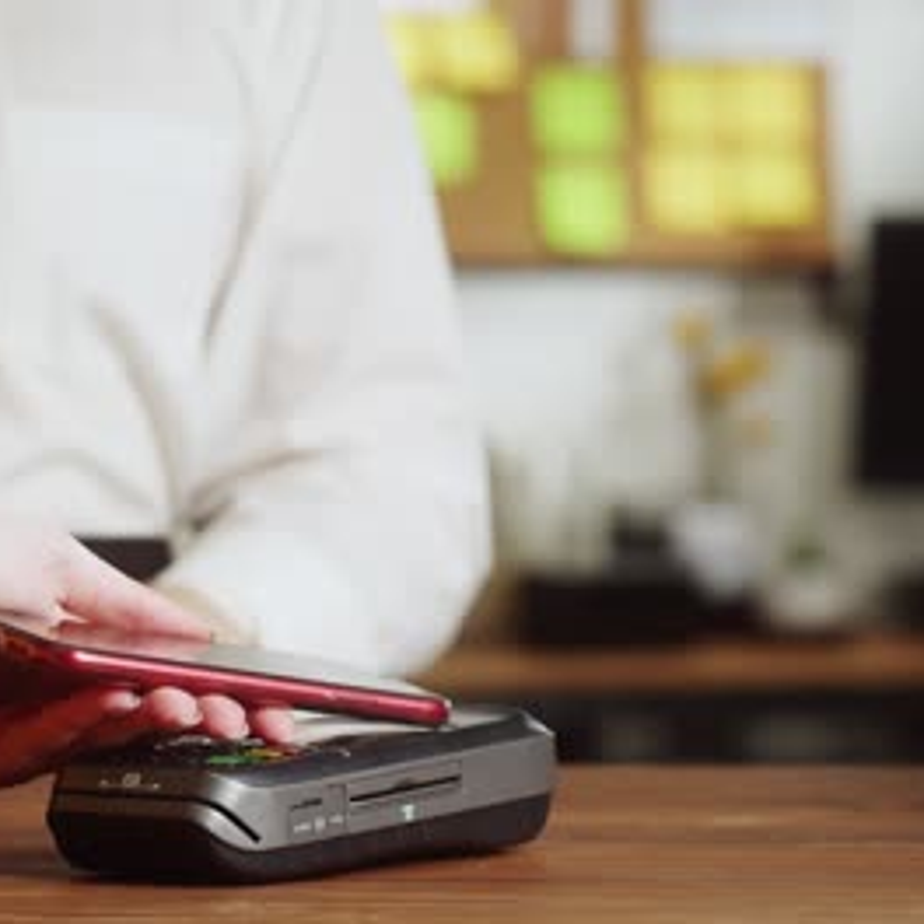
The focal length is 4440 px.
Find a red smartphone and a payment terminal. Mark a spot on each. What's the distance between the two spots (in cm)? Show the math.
Red smartphone: pixel (194, 666), depth ≈ 126.0 cm
Payment terminal: pixel (306, 799), depth ≈ 123.2 cm
Difference across the image ≈ 4.8 cm
Depth difference = 126.0 - 123.2 = 2.8 cm
Total distance = √(difference across the image² + depth difference²) = √(4.8² + 2.8²) = 5.6 cm
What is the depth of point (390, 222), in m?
1.800
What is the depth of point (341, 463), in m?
1.767
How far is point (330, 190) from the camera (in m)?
1.792
